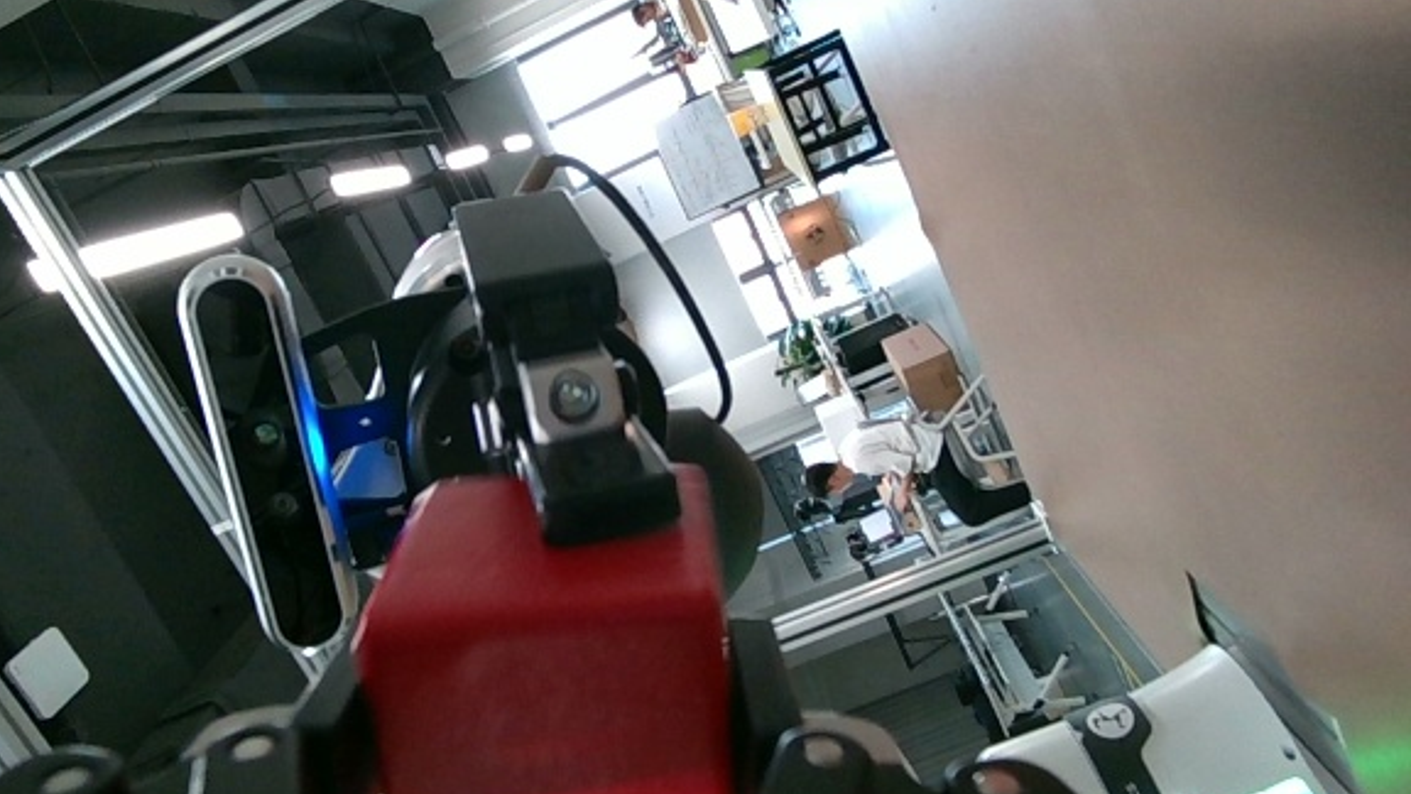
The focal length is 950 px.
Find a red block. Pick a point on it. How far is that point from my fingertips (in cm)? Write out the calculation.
Where the fingertips would meet: pixel (570, 665), depth ≈ 16.4 cm
Red block: pixel (547, 684), depth ≈ 12.8 cm
Ahead = object depth − fingertip depth = 12.8 − 16.4 = -3.6 cm
Right of the fingertips ≈ -0.1 cm
Down from the fingertips ≈ -1.0 cm
Straight-line distance = √(ahead² + right² + down²) = √((-3.6)² + (-0.1)² + (-1.0)²) = 3.7 cm
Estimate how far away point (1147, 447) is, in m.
0.784
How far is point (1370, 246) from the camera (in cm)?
38.3
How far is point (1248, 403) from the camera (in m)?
0.559
